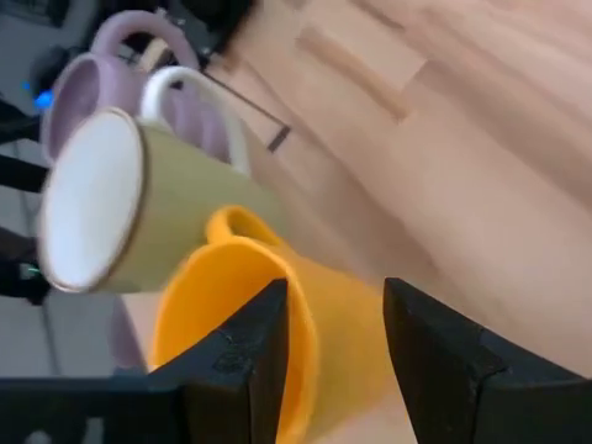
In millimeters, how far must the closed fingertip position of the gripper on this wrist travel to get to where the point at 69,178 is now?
180

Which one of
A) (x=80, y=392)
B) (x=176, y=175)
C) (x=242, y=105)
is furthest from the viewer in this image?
(x=242, y=105)

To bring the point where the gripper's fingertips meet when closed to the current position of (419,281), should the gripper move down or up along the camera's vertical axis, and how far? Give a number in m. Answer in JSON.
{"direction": "down", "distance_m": 0.035}

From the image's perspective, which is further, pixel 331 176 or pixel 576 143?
pixel 331 176

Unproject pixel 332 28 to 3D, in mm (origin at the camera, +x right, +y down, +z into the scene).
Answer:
(45, -238, 493)

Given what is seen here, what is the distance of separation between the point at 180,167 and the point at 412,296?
13.9cm

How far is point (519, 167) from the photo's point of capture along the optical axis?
335 mm

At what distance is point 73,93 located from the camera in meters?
0.282

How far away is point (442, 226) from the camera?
36.2 cm

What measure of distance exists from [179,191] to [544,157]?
296 mm

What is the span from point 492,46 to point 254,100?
0.298m

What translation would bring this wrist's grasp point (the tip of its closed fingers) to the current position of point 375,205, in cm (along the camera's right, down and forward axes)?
(6.8, -3.6, 29.7)

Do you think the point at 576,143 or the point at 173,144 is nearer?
the point at 173,144

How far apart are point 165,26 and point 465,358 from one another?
32.7cm

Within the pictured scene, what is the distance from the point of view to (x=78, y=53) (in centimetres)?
80.3

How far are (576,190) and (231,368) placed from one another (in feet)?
1.113

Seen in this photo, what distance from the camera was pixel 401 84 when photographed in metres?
0.420

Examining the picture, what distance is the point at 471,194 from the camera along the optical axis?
35.3cm

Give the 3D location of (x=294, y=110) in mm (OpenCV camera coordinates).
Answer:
(-2, -139, 500)

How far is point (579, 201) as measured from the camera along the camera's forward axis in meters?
0.304

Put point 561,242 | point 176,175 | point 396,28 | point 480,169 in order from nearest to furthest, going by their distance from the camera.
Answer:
point 176,175 < point 561,242 < point 480,169 < point 396,28

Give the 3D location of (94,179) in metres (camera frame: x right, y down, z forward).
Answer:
(-0.101, -0.021, 0.201)

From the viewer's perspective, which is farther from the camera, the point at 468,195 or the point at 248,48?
the point at 248,48

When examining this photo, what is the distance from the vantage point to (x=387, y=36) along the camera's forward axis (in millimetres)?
442

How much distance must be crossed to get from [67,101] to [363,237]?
0.279 meters

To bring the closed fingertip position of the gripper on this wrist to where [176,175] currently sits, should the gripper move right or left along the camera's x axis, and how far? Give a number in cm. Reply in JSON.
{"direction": "left", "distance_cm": 6.9}

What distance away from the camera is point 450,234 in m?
0.356
